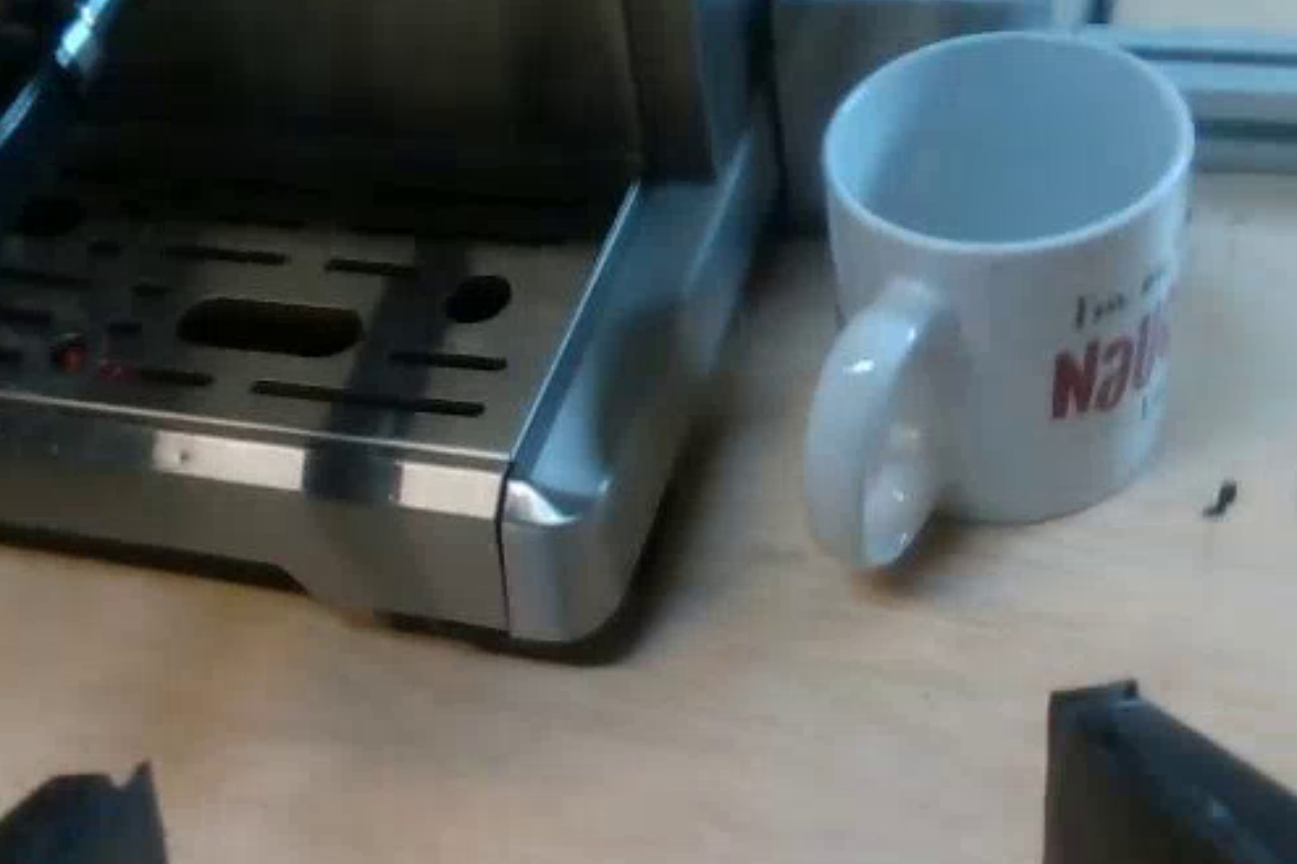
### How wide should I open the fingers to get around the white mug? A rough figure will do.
76 millimetres.

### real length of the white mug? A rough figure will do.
120 millimetres.

